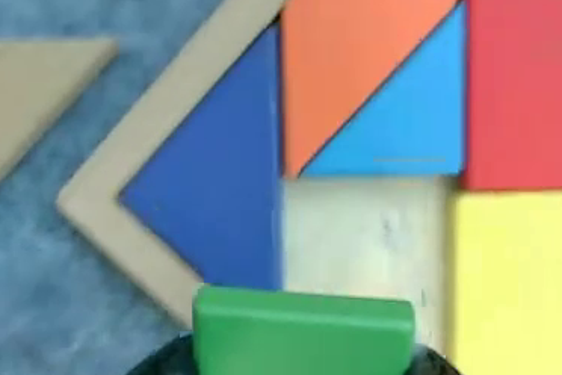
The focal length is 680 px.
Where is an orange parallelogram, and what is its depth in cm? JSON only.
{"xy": [370, 17], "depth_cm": 13.7}
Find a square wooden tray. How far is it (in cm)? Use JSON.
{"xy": [163, 253], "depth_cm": 14.7}
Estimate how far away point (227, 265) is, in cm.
14.6
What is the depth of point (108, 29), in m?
0.148
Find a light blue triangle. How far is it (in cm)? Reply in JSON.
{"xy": [399, 121], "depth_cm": 14.0}
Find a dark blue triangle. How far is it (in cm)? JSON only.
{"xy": [213, 183], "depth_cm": 14.4}
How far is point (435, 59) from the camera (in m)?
0.138
